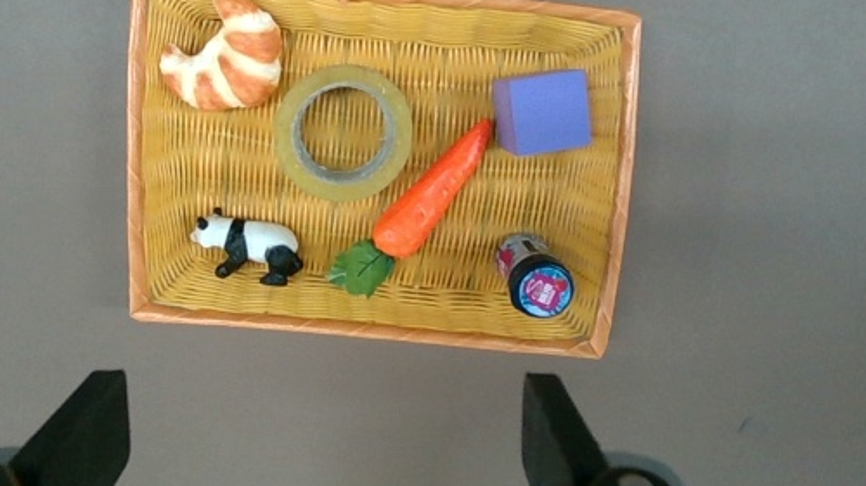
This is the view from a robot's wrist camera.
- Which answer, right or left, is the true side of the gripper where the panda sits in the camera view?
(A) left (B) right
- (A)
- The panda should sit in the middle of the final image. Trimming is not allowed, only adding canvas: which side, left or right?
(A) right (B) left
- (B)
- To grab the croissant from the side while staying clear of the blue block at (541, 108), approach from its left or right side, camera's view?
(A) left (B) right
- (A)
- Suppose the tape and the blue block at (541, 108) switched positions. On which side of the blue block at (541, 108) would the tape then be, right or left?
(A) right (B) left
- (A)
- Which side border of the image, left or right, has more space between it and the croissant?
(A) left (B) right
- (B)
